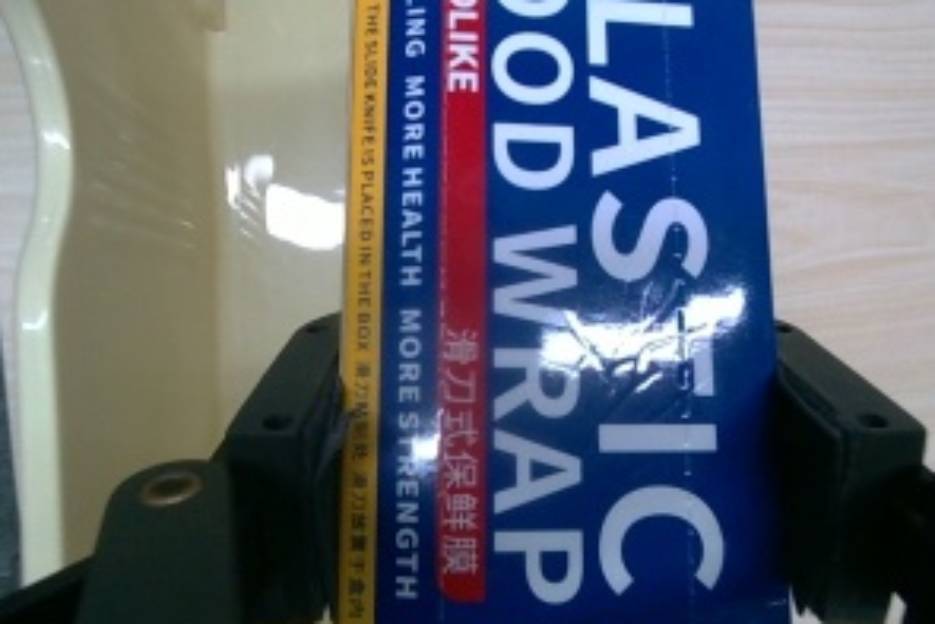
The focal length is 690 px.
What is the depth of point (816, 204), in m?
0.375
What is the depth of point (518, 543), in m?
0.081
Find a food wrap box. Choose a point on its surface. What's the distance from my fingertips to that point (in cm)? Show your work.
Where the fingertips would meet: at (531, 362), depth ≈ 11.4 cm
Food wrap box: at (559, 536), depth ≈ 8.1 cm
Forward = object depth − fingertip depth = 8.1 − 11.4 = -3.3 cm
Right of the fingertips ≈ 0.1 cm
Down from the fingertips ≈ 1.9 cm
Distance = √(forward² + right² + down²) = √((-3.3)² + 0.1² + 1.9²) = 3.8 cm
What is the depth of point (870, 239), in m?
0.381
